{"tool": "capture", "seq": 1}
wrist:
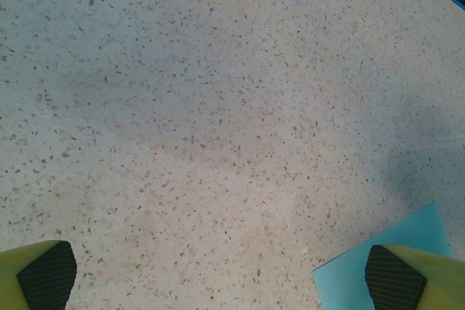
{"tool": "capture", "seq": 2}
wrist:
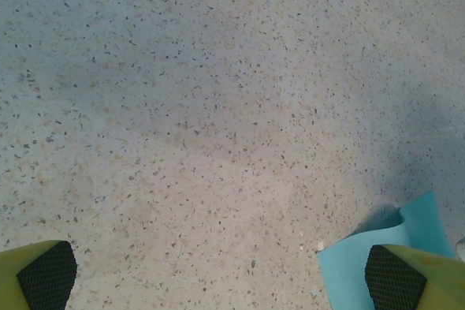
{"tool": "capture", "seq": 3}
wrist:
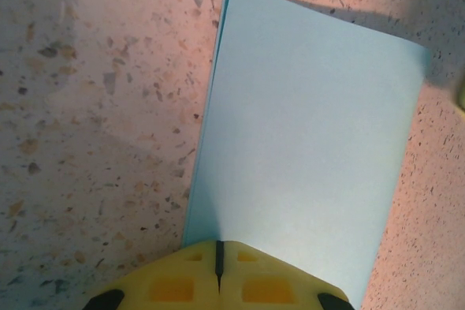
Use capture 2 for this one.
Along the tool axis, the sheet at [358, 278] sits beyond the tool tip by 12.1 centimetres.
